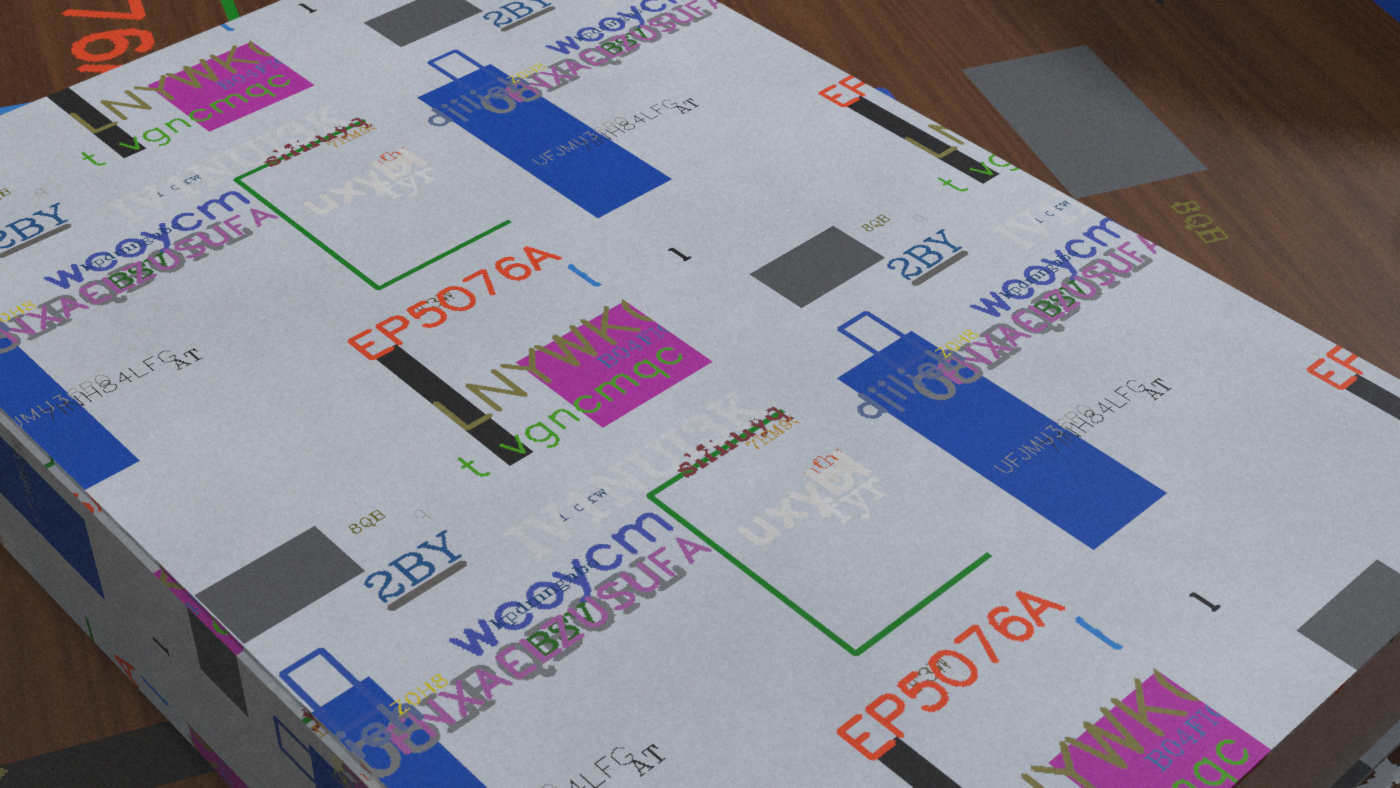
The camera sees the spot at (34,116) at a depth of 30cm.
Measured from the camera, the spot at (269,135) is 30cm away.
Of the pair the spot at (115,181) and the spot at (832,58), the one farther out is the spot at (832,58).
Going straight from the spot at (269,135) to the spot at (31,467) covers 7cm.
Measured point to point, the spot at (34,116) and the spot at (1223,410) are 18cm apart.
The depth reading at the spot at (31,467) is 25cm.
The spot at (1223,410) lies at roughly 26cm from the camera.
